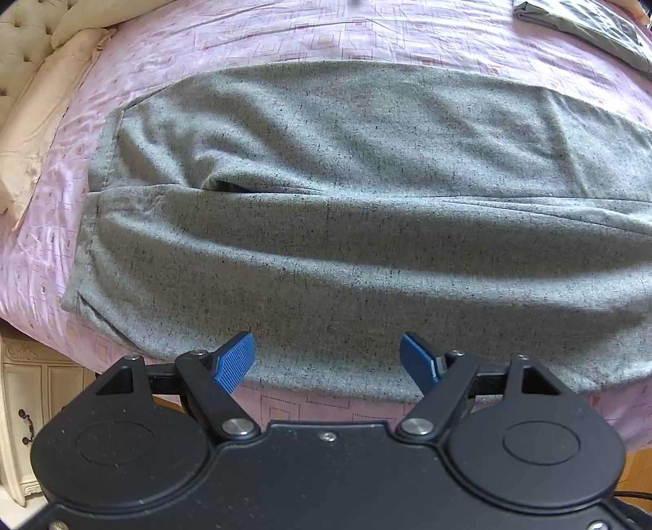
How far from the surface at <262, 122> is the surface at <317, 383> (centimetres)? Answer: 25.5 cm
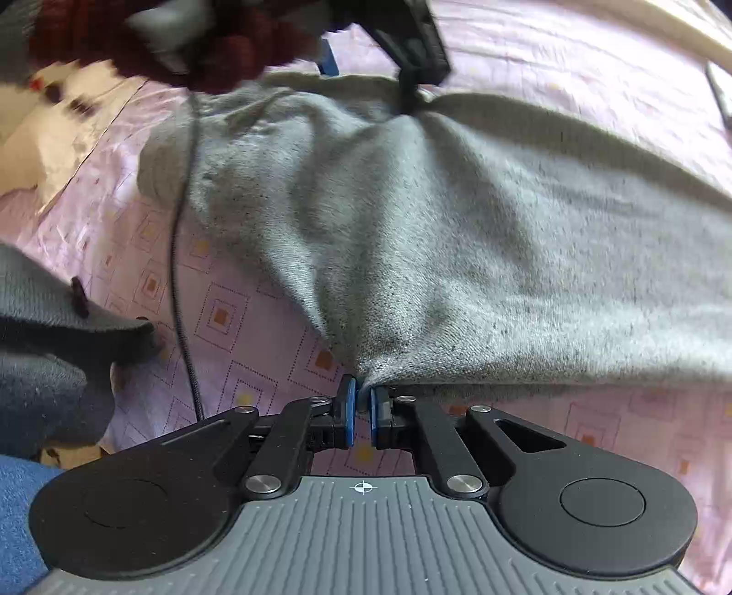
How far from the surface at <551, 412> is the surface at <257, 539> (centimetres)? Answer: 13.9 cm
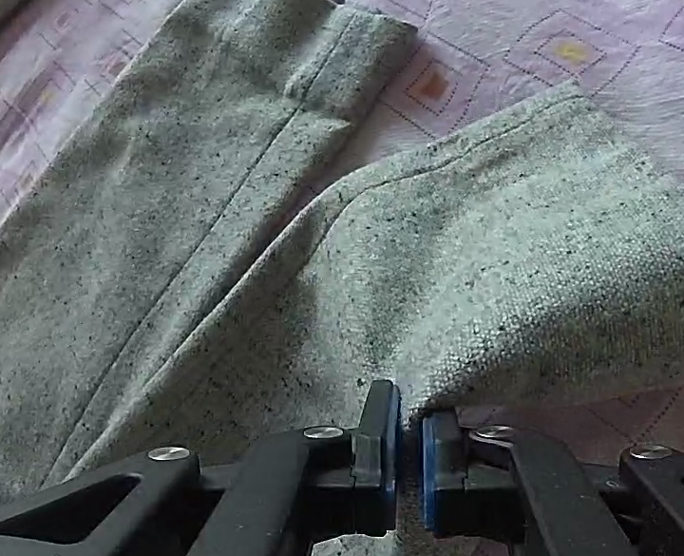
How far from the surface at <282, 140> is the surface at <467, 508> (centimetres)? Answer: 21.9 cm
